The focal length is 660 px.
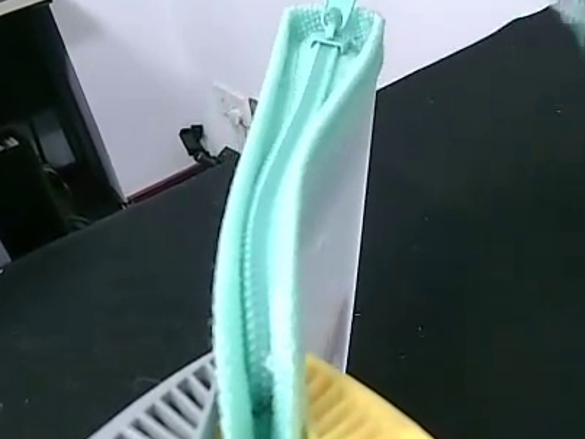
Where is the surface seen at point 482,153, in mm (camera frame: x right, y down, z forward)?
(129, -45, 452)

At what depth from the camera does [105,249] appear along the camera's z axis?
445 mm

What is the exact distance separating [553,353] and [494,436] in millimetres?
56

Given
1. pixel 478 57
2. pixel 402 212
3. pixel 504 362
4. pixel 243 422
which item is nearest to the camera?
pixel 243 422

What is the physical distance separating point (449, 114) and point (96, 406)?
1.056ft

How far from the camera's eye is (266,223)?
112 millimetres

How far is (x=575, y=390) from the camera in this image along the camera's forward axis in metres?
0.299

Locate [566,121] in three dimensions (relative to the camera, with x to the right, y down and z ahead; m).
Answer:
(0.191, -0.068, 0.465)

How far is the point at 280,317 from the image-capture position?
0.104 meters

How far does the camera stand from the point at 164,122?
215.6 cm

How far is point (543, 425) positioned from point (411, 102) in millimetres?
295

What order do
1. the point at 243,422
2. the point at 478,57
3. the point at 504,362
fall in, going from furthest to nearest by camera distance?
the point at 478,57 → the point at 504,362 → the point at 243,422

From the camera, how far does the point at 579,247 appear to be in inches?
14.43

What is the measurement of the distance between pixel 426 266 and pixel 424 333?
5.0 centimetres

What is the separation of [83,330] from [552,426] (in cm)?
25.8

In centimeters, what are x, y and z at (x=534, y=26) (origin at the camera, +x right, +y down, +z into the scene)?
(21.0, -16.6, 58.2)

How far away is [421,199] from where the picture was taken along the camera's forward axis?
1.392 feet

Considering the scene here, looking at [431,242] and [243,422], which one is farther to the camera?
[431,242]

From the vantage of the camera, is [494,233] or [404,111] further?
[404,111]

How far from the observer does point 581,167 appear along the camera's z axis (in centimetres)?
42.2

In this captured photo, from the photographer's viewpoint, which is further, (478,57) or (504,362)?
(478,57)

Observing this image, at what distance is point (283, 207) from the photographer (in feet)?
0.371

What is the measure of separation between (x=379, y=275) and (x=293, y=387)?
0.284 m
